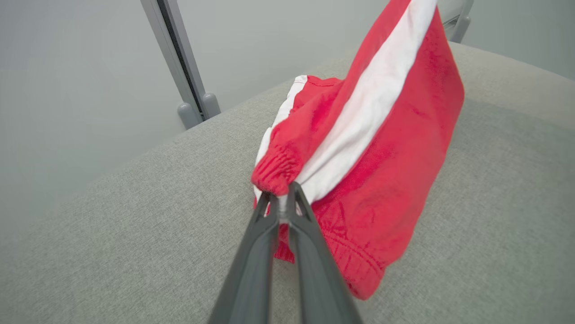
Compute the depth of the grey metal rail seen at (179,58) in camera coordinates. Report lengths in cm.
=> Roughly 52.1 cm
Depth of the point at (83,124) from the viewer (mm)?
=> Roughly 443 mm
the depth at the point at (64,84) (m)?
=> Roughly 0.388 m
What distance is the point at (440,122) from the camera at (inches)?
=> Roughly 8.4 in
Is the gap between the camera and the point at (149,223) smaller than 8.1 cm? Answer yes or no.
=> No
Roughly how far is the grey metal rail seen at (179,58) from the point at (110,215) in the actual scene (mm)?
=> Roughly 449 mm
